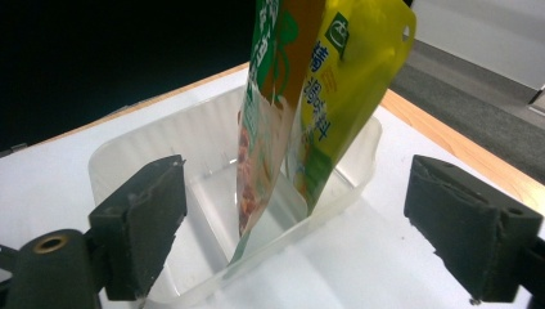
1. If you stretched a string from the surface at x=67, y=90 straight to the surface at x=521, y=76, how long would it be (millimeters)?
1978 millimeters.
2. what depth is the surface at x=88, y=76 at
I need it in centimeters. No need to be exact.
103 centimeters.
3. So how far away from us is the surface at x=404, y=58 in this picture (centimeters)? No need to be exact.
13 centimeters.
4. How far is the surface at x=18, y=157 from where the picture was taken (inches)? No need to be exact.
15 inches.
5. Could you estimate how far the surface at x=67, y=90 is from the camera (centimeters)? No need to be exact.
102 centimeters.
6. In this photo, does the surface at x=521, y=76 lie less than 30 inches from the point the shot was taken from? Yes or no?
No.
